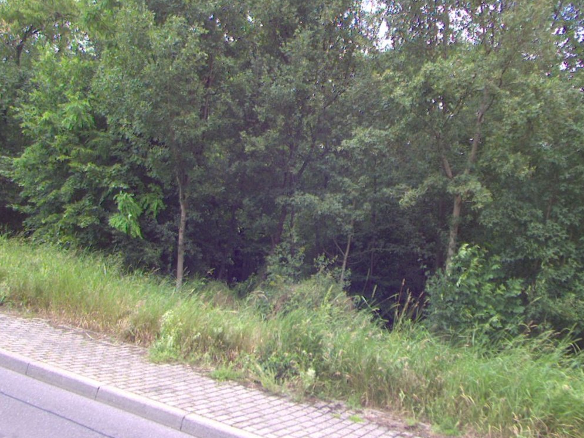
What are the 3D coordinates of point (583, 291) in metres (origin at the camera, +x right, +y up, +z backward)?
(4.44, -1.07, -8.81)

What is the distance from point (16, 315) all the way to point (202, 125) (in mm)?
5552

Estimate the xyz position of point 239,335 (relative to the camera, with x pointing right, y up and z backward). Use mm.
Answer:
(-568, -1205, -6183)

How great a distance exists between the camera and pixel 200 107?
11.7 metres

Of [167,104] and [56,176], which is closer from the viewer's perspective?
[167,104]

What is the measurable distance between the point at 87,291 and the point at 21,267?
2610mm

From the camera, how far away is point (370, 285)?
16868 mm

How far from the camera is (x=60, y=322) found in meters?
7.70

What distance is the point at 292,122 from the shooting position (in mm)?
11938

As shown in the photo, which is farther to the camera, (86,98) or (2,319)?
(86,98)

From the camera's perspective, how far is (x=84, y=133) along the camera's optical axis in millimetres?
14078

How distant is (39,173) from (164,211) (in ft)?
11.6

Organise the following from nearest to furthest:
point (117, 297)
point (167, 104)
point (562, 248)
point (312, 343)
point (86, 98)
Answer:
point (312, 343) → point (117, 297) → point (562, 248) → point (167, 104) → point (86, 98)

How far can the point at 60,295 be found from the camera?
7.95 metres

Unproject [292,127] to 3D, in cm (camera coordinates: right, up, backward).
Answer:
(0, 183, -1220)

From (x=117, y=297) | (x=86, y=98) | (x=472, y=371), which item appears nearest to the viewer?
(x=472, y=371)

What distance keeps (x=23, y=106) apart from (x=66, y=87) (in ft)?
12.0

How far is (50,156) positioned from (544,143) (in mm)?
11680

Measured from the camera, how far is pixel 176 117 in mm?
11893

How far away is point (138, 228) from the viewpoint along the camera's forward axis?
1244 centimetres

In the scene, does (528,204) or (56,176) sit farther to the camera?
(56,176)

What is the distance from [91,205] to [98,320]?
6.52 m

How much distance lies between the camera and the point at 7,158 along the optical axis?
15780mm
